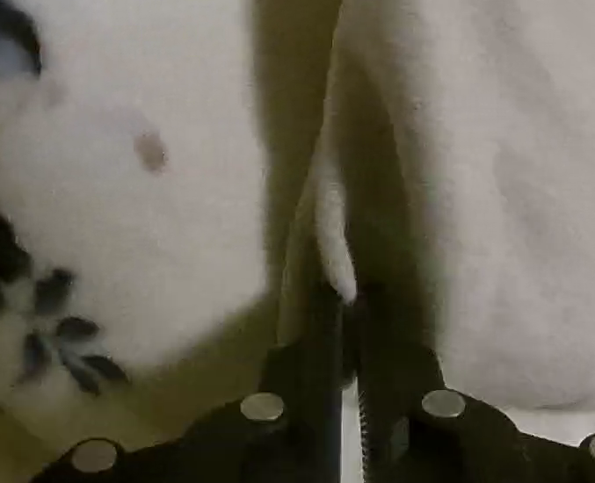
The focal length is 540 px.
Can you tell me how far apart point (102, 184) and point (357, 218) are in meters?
0.058

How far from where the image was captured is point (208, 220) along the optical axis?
12.7cm

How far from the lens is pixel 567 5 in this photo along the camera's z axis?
0.474 feet

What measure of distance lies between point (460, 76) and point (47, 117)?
0.096m

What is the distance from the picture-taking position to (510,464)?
2.59 inches

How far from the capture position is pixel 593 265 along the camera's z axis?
0.135 metres

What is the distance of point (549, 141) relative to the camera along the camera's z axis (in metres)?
0.134

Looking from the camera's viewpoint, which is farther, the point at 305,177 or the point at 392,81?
the point at 305,177

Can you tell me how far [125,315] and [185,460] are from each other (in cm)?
5.5

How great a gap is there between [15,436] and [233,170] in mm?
84

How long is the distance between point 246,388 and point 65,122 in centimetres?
7.6

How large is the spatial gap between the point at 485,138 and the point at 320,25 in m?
0.055

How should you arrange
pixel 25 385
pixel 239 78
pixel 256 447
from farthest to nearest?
pixel 239 78, pixel 25 385, pixel 256 447

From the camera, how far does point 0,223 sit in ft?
0.349

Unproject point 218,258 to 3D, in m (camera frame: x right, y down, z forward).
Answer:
(-0.019, 0.004, 0.128)

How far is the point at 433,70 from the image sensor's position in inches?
4.26

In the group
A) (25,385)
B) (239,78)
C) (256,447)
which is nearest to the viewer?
(256,447)

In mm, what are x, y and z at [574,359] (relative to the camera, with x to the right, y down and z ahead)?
(75, 35, 133)

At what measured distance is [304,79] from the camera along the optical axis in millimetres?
136

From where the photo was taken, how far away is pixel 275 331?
0.436ft

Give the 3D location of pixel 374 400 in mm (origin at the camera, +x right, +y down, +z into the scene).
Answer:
(12, 26, 85)

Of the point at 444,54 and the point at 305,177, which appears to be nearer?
the point at 444,54
